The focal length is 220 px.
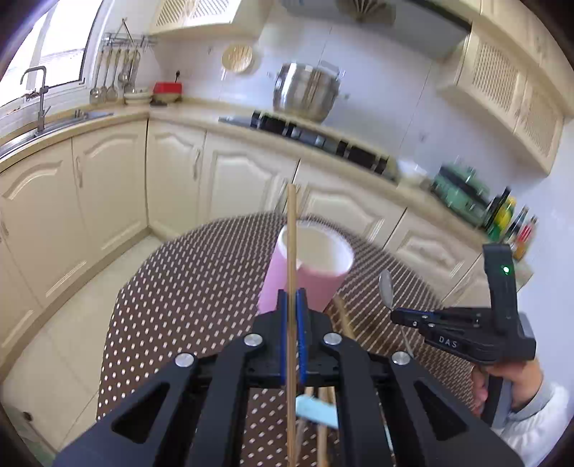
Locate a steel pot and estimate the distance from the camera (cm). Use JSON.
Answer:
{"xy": [305, 90], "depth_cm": 75.8}

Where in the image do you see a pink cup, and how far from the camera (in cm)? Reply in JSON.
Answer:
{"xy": [309, 273], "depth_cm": 18.8}

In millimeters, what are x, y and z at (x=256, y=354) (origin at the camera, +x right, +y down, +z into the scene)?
(-12, 42, 72)

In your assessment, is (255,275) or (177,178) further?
(177,178)

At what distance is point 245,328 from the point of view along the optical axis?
236 mm

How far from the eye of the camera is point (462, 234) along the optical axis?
62.8cm

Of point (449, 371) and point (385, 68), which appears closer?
point (449, 371)

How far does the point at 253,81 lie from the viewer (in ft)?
3.613

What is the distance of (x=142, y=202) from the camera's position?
41.61 inches

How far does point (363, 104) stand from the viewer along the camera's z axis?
0.991 meters

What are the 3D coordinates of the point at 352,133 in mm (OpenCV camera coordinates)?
(356, -597, 1096)

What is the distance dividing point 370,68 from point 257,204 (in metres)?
0.973

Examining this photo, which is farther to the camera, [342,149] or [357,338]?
[342,149]

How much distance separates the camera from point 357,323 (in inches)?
11.22

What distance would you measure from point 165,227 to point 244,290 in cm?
109.1

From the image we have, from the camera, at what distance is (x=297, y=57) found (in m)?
0.956

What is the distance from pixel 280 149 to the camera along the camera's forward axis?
2.352 feet

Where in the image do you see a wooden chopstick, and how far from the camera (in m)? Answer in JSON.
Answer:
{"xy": [291, 252], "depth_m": 0.128}

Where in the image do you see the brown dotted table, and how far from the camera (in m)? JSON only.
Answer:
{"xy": [187, 287], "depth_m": 0.253}

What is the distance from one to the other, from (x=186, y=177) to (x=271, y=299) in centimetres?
88.3

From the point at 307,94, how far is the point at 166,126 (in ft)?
2.126
